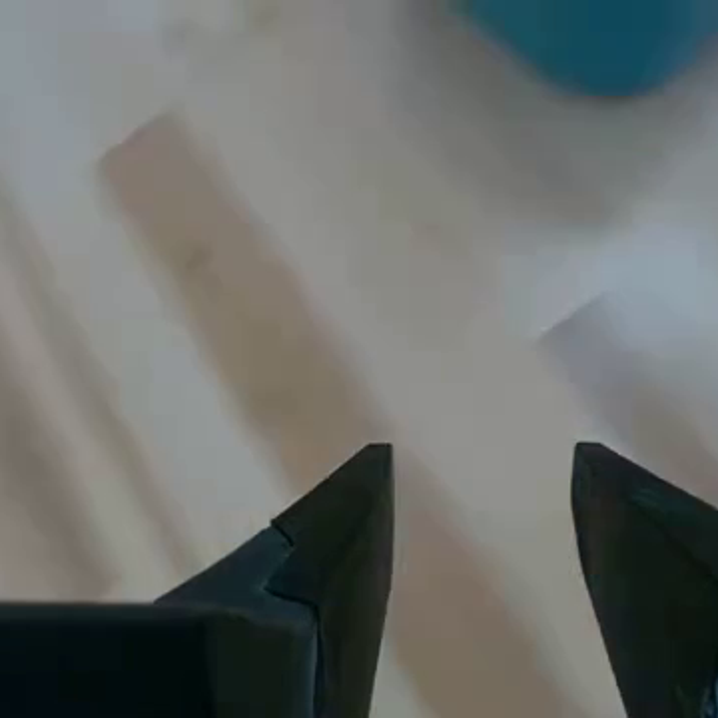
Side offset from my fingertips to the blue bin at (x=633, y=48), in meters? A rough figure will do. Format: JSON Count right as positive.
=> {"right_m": 0.05}
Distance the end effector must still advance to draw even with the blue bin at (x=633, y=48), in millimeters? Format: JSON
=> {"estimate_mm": 120}
